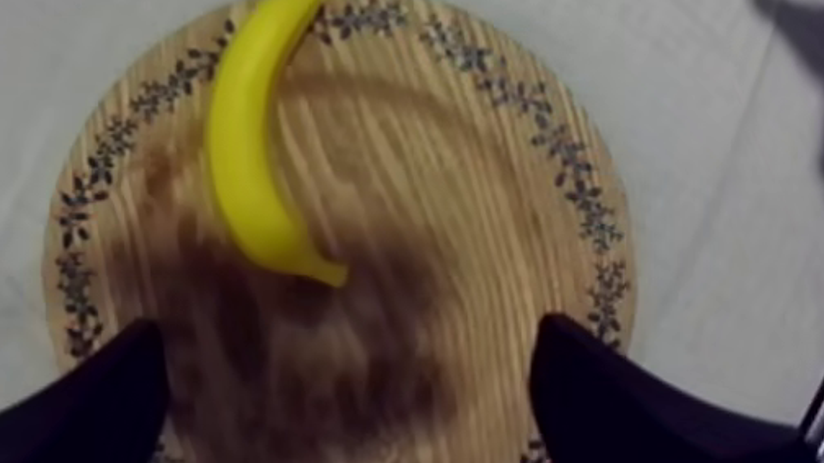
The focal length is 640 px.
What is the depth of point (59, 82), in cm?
35.8
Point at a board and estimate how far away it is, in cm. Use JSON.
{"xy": [489, 251], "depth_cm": 32.4}
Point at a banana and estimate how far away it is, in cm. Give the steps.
Location: (254, 136)
Edge pixels: (259, 1), (281, 271)
Span in pixels = √((281 − 259)² + (271 − 1)²) = 271 px
Physical span ≈ 14.1 cm
Depth = focal length × physical span / span in pixels = 640 × 14.1 / 271 = 33.3 cm
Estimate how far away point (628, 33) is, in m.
0.331
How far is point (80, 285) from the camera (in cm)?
33.8
